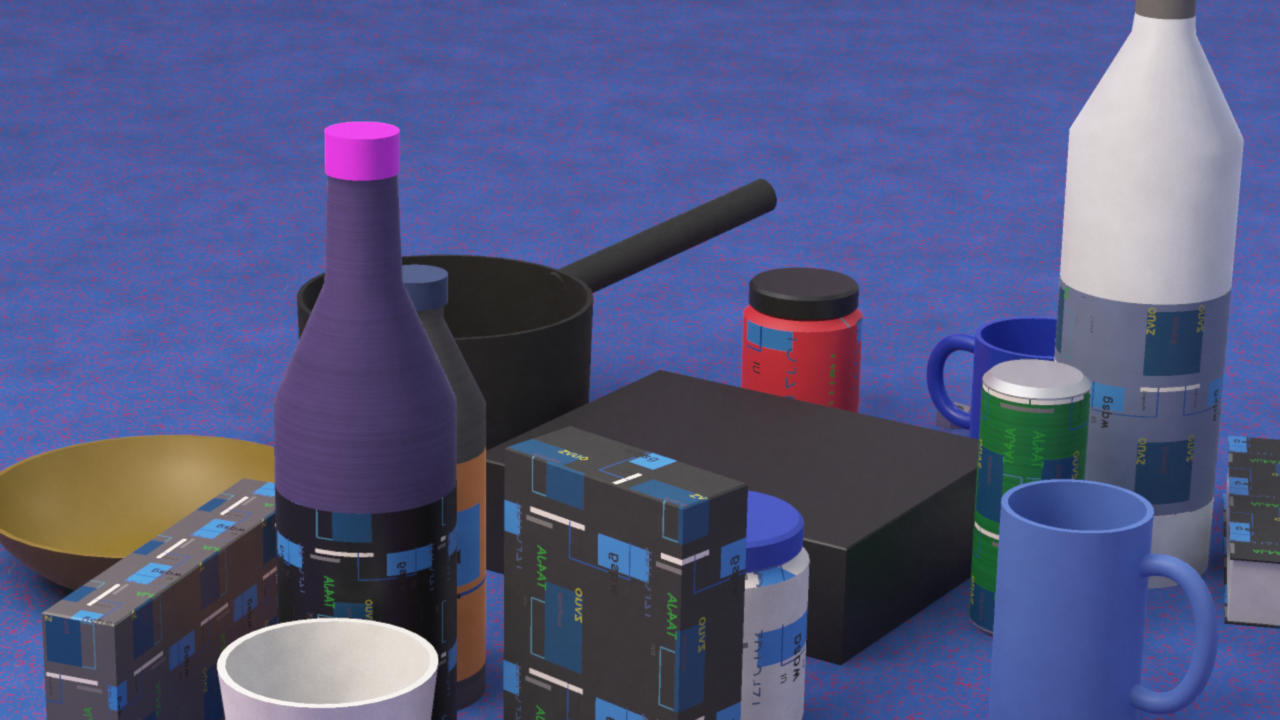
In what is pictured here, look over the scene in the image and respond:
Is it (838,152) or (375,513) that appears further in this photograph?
(838,152)

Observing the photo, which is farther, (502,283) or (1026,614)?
(502,283)

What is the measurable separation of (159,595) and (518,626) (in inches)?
6.55

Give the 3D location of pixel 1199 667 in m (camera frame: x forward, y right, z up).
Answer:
(1.302, 0.250, -0.137)

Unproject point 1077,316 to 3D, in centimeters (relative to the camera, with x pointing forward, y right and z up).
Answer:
(149.8, 22.5, 2.2)

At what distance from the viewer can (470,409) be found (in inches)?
52.23

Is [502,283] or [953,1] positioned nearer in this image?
[502,283]

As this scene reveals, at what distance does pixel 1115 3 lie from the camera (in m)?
3.060

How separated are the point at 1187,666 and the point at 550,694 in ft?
1.248

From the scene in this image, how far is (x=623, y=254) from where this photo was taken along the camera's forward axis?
5.734 ft

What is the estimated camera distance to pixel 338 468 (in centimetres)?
118.3

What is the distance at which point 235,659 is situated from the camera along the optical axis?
3.817 feet

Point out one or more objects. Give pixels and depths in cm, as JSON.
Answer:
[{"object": "box", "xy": [166, 616], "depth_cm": 126.7}, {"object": "bottle", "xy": [368, 428], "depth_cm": 117.7}]

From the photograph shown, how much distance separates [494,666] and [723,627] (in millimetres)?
275

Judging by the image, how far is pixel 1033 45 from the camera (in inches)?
112.04

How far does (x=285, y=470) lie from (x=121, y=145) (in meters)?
1.246

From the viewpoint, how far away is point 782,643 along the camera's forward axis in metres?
1.316

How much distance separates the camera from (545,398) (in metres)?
1.633
